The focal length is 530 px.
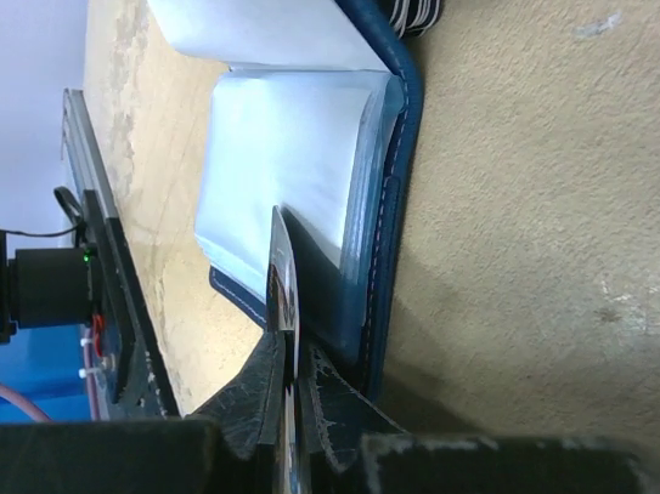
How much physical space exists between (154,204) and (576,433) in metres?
0.270

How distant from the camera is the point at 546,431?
92mm

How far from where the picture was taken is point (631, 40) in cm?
7.8

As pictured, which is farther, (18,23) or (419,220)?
(18,23)

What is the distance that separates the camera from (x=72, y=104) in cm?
57.3

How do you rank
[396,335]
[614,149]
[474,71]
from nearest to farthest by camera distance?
1. [614,149]
2. [474,71]
3. [396,335]

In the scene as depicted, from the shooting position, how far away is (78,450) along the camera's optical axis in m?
0.031

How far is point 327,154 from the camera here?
0.128m

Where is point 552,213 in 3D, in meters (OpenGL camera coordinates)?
(0.037, 0.006, -0.090)

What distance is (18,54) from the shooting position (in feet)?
1.805

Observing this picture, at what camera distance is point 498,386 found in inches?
3.93

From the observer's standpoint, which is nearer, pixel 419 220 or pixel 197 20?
pixel 419 220

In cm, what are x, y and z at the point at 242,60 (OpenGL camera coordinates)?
(-2.6, 5.5, -15.5)

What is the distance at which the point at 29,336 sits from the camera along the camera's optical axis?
0.521 meters

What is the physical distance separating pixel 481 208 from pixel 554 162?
17 mm

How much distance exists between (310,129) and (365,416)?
76 millimetres

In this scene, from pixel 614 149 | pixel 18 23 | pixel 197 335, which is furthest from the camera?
pixel 18 23

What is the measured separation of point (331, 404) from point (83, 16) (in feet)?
1.981

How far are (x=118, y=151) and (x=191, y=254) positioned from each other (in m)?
0.183

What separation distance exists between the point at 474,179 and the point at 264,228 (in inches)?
2.81

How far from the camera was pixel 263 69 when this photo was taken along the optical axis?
0.157m

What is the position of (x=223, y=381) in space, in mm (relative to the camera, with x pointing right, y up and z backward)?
(-46, -58, -222)

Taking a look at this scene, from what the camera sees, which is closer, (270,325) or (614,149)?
(614,149)
